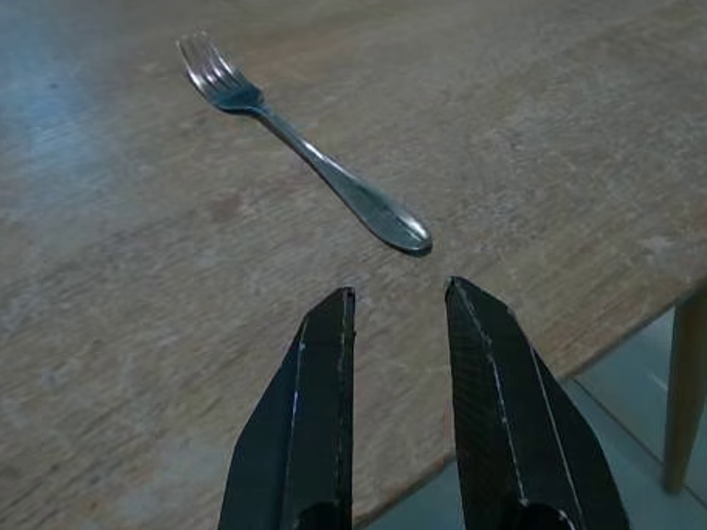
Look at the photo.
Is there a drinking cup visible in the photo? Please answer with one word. No
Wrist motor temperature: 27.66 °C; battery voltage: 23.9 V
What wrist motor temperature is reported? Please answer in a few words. 27.66 °C
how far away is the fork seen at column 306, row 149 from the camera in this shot 0.243m
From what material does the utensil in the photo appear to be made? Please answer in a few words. Shiny metal
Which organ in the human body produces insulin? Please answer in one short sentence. The pancreas produces insulin.
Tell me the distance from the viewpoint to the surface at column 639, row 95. 0.266m
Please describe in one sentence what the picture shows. A metal fork lies on a wooden table in front of the two dark jaws of a gripper, with part of a pale floor visible below the table's edge.
